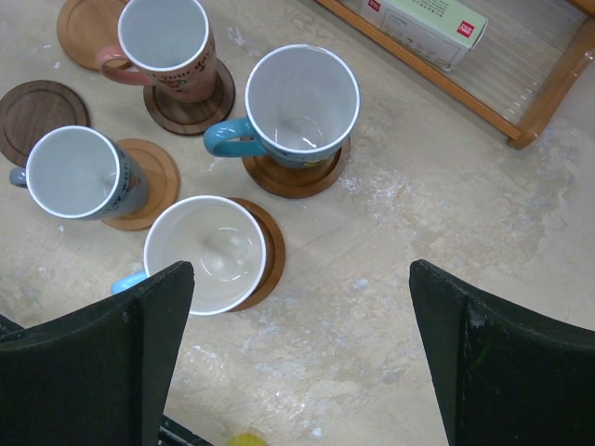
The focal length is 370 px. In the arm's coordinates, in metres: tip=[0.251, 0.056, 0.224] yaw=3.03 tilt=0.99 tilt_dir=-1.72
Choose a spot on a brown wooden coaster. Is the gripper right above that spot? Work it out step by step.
Brown wooden coaster: pixel (38, 107)
Spot straight below the gripper: (291, 264)
Error right in the picture ≈ -0.249 m
Error up in the picture ≈ 0.153 m
Picture right, in the arm's axes = (cos(yaw), sin(yaw)) = (cos(3.03), sin(3.03)) = (-0.994, 0.111)
Picture up, in the arm's axes = (-sin(yaw), cos(yaw)) = (-0.111, -0.994)
Move = error right · picture right + error up · picture up = -0.249 · (-0.994, 0.111) + 0.153 · (-0.111, -0.994) = (0.231, -0.180) m
Goal = tip + move = (0.251, 0.056) + (0.231, -0.180) = (0.482, -0.124) m
Distance to move = √(0.231² + (-0.180)²) = 0.293 m
Lined up (within 0.02 m)? 0.293 ≥ 0.02, so no
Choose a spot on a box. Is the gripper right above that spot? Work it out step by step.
Box: pixel (441, 30)
Spot straight below the gripper: (291, 264)
Error right in the picture ≈ 0.133 m
Error up in the picture ≈ 0.210 m
Picture right, in the arm's axes = (cos(yaw), sin(yaw)) = (cos(3.03), sin(3.03)) = (-0.994, 0.111)
Picture up, in the arm's axes = (-sin(yaw), cos(yaw)) = (-0.111, -0.994)
Move = error right · picture right + error up · picture up = 0.133 · (-0.994, 0.111) + 0.210 · (-0.111, -0.994) = (-0.156, -0.194) m
Goal = tip + move = (0.251, 0.056) + (-0.156, -0.194) = (0.095, -0.138) m
Distance to move = √((-0.156)² + (-0.194)²) = 0.249 m
Lined up (within 0.02 m)? 0.249 ≥ 0.02, so no
